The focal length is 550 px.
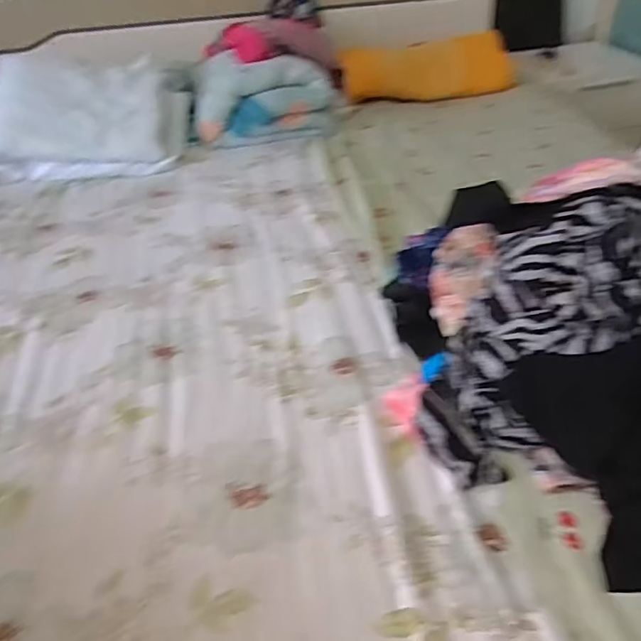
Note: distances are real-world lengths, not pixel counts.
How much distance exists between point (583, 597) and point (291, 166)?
1098 mm

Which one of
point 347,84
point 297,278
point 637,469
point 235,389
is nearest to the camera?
point 637,469

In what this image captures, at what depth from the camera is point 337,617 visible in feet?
1.792

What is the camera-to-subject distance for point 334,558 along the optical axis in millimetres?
593

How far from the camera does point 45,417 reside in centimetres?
76.6

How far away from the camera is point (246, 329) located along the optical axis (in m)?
0.898

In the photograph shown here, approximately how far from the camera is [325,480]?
0.668 meters

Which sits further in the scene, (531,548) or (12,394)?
(12,394)

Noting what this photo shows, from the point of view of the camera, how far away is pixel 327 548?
0.603 meters

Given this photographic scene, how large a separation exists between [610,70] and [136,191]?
1.895 meters

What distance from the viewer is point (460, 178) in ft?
4.445

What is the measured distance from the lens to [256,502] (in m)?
0.651

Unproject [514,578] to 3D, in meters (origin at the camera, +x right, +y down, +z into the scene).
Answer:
(0.200, 0.266, 0.566)

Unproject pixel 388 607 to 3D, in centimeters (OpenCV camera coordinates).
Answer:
(6.8, 28.9, 55.1)

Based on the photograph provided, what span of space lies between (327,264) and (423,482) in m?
0.483

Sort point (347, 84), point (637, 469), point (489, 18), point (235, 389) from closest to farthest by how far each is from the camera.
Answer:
point (637, 469) < point (235, 389) < point (347, 84) < point (489, 18)

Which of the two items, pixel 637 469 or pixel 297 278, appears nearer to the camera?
pixel 637 469

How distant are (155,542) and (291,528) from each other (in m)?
0.153

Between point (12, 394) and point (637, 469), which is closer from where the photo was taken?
point (637, 469)

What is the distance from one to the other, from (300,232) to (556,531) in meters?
0.720

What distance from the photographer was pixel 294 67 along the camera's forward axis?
1426 millimetres

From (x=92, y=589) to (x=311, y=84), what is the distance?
1.257 meters

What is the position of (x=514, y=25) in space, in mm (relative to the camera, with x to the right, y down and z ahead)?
(738, -1123, 2085)
